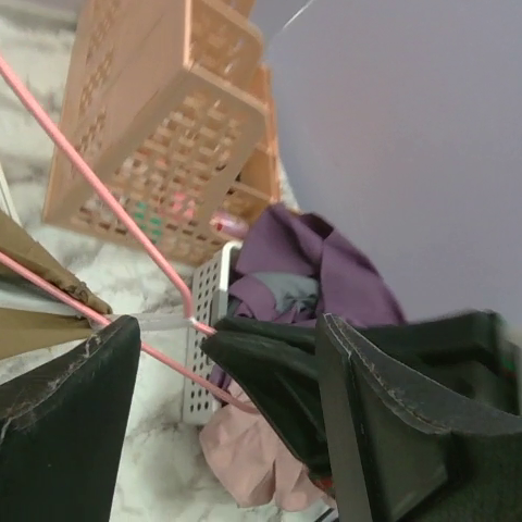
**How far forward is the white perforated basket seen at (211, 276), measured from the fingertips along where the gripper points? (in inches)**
about 11in

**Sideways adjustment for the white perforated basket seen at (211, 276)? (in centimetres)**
4cm to the left

